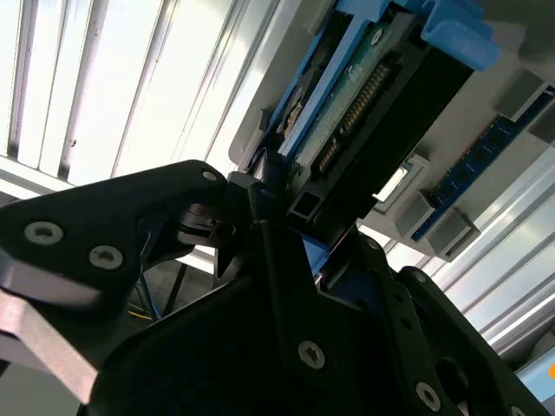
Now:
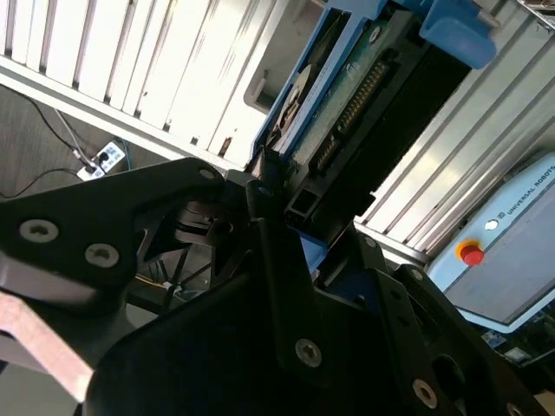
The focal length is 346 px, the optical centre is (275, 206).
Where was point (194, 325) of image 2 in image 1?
on the gripper
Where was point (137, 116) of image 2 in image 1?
[64, 176]
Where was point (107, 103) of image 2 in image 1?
[15, 157]
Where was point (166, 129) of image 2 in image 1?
hidden
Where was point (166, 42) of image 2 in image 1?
[97, 62]
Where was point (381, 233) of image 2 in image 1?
hidden
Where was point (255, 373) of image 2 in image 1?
on the gripper
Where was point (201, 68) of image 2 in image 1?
[159, 104]
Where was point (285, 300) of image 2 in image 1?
on the gripper
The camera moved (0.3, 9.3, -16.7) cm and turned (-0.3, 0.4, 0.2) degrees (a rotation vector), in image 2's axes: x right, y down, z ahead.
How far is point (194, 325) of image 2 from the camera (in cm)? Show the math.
Same point in image 1: it moves with the camera, so can't triangulate
Estimated depth ≈ 6.7 cm
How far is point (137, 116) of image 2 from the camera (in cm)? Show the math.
Same point in image 1: (64, 176)
Lens distortion: small
Without the rotation = (64, 176) rotated by (0.3, -0.4, -0.2) degrees = (60, 175)
Parallax in x = 60 − 137 = -77 px
Pixels from centre = 60 − 275 = -215 px
Depth = (focal length × move right − pixels from centre × move ahead) ÷ parallax = (346 × 0.3 − (-215) × (-16.7)) ÷ (-77) = (103.8 − 3590.5) ÷ (-77) = -3486.7 ÷ (-77) = 45.3 cm
